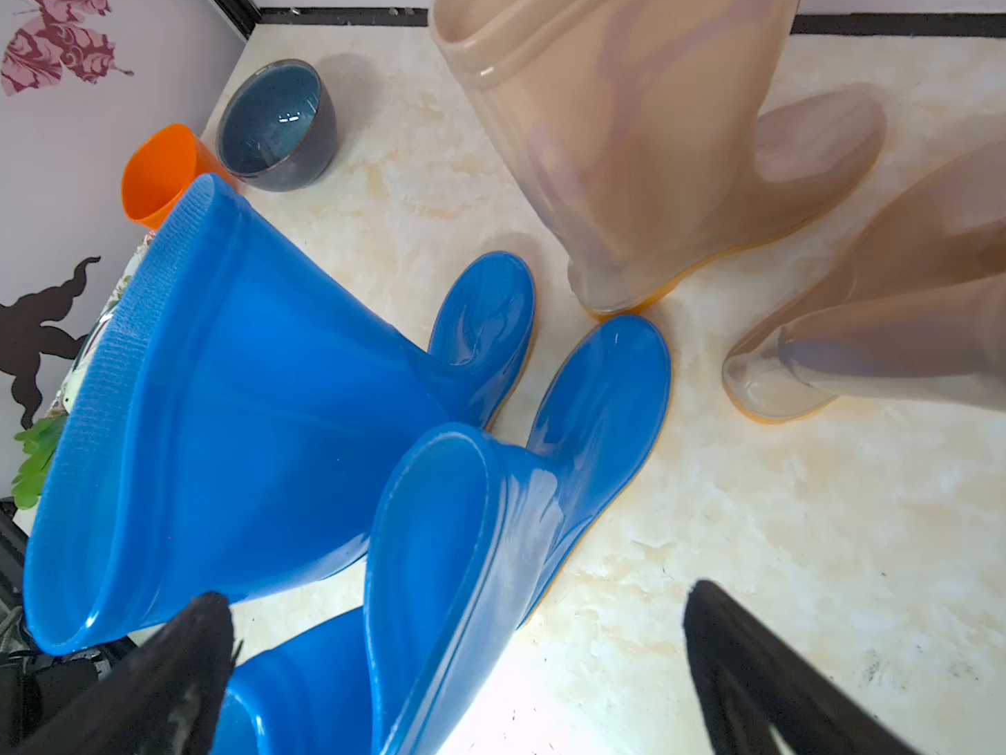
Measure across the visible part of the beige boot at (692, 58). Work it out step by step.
Real span ≈ 14.7 cm
Opposite edges: (501, 155), (796, 6)
Span in the image = √((796 - 501)² + (155 - 6)²) = 330 px
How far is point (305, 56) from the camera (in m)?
0.618
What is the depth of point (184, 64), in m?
0.671
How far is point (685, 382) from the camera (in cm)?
35.6
